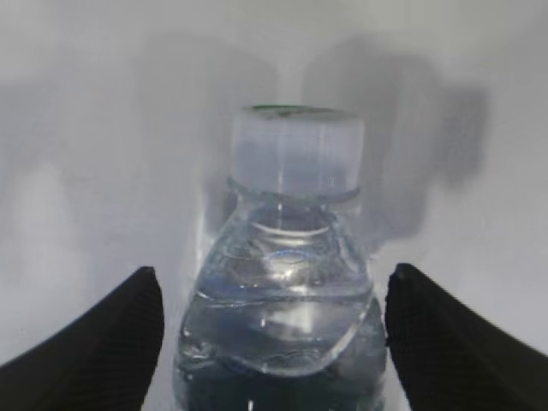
**Could you estimate how much farther the spot at pixel (440, 23) is from the camera than the spot at pixel (100, 396)?
1: 43 mm
2: 28 mm**
1

**Length of the straight line joining the spot at pixel (62, 194) and the spot at pixel (440, 23)?
1: 130 mm
2: 22 mm
3: 40 mm
4: 73 mm**
1

**How far does the camera sit from the spot at pixel (62, 194)?
1: 141 mm
2: 487 mm
3: 262 mm**
1

**Please report the distance between the lens and the spot at pixel (253, 342).
1: 40 mm
2: 222 mm
3: 71 mm
4: 125 mm**
4

**Which of the spot at pixel (24, 304) and the spot at pixel (425, 283) is at the greater distance from the camera?
1: the spot at pixel (24, 304)
2: the spot at pixel (425, 283)**
1

